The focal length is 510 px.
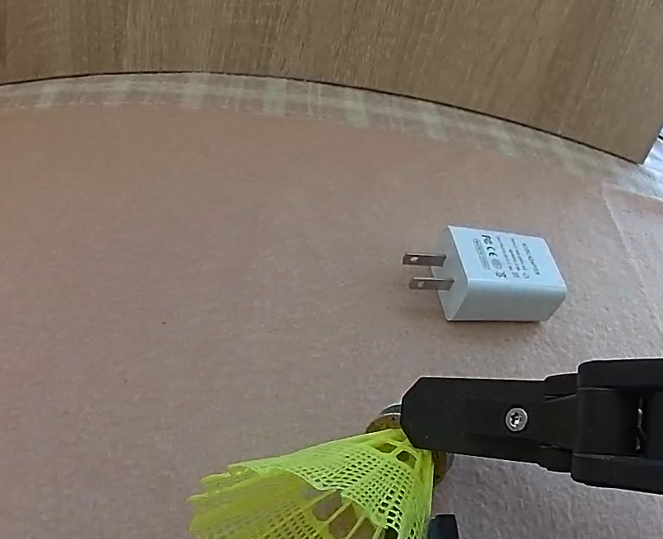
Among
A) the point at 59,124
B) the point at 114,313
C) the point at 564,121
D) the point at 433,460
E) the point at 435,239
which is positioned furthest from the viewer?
the point at 564,121

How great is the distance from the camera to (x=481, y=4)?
0.913 feet

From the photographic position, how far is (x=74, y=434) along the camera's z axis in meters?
0.14

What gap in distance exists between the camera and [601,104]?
315 mm

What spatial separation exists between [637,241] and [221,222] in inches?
9.13

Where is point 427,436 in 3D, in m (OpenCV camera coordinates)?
(0.024, 0.043, 0.123)

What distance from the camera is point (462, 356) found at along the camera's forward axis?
0.18 m

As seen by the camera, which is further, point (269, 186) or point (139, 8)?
point (139, 8)

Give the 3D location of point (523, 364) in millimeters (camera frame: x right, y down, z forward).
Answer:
(75, 36, 186)

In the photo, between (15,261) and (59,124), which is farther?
(59,124)

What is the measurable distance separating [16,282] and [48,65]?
189 millimetres

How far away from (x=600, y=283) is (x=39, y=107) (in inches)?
13.27

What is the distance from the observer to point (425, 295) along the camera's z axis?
20.2cm

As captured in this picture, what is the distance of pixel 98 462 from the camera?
13.8cm

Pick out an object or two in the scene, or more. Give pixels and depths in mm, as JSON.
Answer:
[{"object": "desk", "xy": [90, 367], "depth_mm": 159}, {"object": "shuttlecock", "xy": [308, 530], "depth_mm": 121}]

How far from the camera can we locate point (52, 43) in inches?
10.85

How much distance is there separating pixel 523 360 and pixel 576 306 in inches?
1.96

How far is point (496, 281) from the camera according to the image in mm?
182
